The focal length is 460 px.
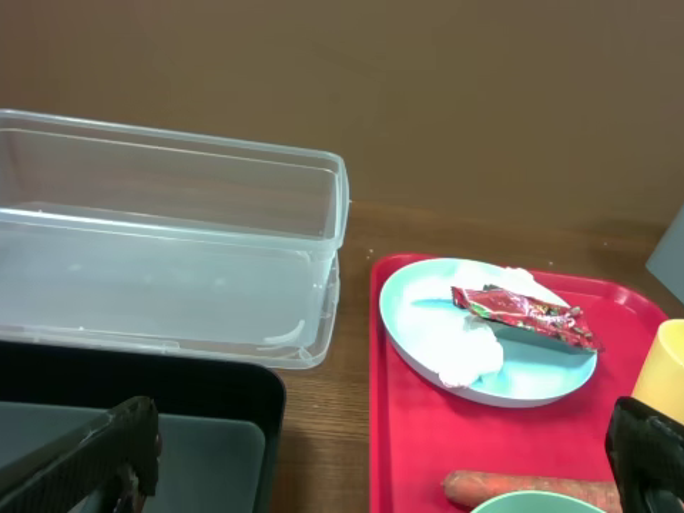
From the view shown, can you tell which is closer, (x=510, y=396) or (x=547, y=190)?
(x=510, y=396)

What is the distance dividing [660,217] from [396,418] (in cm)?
53.6

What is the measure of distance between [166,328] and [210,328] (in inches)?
1.18

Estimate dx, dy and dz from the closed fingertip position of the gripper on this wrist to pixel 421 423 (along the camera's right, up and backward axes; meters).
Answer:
(0.045, -0.078, -0.211)

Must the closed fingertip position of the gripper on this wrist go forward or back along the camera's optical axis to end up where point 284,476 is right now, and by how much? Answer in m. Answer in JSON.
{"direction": "forward", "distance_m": 0.173}

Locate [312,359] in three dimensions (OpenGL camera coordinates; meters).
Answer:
(-0.021, -0.077, -0.346)

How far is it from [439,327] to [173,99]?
0.41m

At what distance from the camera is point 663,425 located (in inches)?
2.86

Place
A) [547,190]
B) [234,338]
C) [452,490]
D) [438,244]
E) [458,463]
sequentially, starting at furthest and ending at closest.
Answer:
[547,190]
[438,244]
[234,338]
[458,463]
[452,490]

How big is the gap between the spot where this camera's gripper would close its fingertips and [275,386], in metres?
0.19

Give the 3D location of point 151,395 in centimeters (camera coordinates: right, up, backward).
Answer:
(-11.4, -8.4, -29.0)

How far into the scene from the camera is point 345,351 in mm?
363

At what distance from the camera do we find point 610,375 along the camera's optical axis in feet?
1.20

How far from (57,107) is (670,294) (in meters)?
0.76

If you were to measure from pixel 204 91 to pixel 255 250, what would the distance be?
13.63 inches

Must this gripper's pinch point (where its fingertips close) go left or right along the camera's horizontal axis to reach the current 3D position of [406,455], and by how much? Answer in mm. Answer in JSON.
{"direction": "right", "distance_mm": 32}

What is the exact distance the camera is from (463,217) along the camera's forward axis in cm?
61.1

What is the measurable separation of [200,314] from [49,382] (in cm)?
10.4

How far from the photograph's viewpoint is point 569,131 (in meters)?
0.56

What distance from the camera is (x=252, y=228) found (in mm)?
487

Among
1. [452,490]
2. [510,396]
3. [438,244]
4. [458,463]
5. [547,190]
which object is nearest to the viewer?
[452,490]

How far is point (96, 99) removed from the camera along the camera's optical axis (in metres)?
0.57

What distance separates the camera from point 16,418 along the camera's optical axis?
0.28 metres

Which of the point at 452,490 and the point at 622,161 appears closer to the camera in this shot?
the point at 452,490

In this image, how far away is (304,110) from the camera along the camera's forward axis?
1.854 feet

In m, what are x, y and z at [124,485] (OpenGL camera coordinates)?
(-0.039, -0.042, -0.088)

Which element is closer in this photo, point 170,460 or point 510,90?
point 170,460
